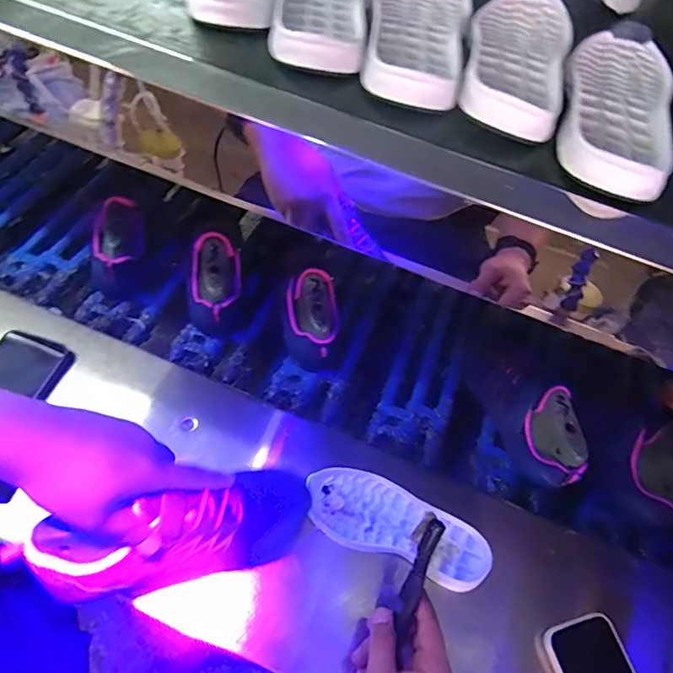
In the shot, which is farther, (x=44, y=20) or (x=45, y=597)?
(x=45, y=597)

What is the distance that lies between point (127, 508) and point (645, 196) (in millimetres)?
450

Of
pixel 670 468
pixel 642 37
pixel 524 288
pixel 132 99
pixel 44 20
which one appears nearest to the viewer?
pixel 44 20

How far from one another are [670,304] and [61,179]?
3.618ft

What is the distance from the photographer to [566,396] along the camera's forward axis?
1.943 ft

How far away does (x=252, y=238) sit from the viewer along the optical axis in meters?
0.796

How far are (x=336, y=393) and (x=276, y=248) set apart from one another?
0.255 metres

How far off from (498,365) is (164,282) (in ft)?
1.642

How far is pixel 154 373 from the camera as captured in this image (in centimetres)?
61.6

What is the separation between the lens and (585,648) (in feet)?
1.617

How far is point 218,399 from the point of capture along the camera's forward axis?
605 millimetres

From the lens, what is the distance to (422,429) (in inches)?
25.68

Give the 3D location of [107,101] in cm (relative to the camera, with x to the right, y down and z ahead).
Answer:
(-35.3, -36.2, 76.2)

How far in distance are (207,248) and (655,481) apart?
62.0 cm

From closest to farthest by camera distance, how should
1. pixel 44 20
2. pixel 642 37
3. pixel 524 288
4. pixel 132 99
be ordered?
pixel 44 20 → pixel 642 37 → pixel 524 288 → pixel 132 99

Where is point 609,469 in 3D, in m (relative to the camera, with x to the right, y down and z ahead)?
(0.362, 0.176, 0.655)

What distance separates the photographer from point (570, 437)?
573 mm

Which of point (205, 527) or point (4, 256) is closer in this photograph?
point (205, 527)

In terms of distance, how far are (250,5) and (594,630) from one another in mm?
671

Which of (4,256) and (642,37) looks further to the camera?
(4,256)

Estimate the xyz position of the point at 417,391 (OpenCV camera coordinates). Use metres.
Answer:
(0.112, 0.077, 0.686)

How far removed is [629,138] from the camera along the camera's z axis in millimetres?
385

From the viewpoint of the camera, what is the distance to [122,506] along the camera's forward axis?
378 mm
